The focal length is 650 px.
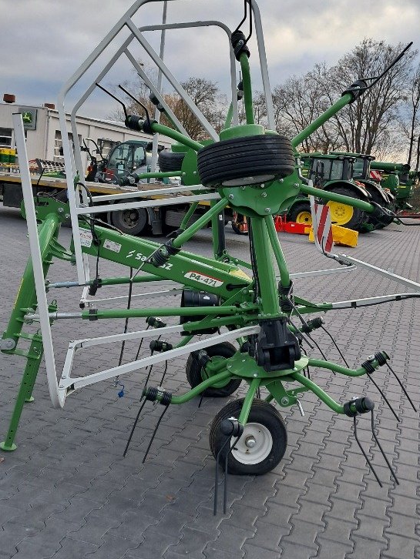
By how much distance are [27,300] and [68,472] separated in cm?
106

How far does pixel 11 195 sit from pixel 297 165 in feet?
42.5

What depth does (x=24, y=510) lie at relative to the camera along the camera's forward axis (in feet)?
10.5

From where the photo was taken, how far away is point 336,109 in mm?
3545

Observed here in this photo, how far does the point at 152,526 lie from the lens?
10.4ft

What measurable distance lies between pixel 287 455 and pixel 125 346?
7.79ft

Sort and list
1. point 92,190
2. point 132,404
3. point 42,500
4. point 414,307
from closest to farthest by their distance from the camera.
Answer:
point 42,500 < point 132,404 < point 414,307 < point 92,190

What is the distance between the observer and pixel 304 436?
14.4 ft

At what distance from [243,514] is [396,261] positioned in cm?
1205

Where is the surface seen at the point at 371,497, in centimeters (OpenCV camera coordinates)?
(88, 119, 363)

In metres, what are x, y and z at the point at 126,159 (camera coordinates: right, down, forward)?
(-2.38, -3.39, 18.07)

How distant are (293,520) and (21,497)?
1374mm

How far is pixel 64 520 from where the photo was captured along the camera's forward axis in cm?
317

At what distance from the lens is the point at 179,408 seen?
4.76 metres

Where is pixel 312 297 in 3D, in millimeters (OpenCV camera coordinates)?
(1433, 248, 9071)

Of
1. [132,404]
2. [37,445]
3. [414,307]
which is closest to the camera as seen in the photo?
[37,445]

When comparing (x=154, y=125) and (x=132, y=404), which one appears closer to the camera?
(x=154, y=125)

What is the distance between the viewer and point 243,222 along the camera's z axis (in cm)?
1241

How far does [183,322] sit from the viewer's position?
197 inches

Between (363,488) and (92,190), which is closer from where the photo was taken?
(363,488)

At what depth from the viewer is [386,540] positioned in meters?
3.21

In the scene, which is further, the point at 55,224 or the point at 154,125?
the point at 55,224

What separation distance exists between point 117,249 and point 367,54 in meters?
36.9
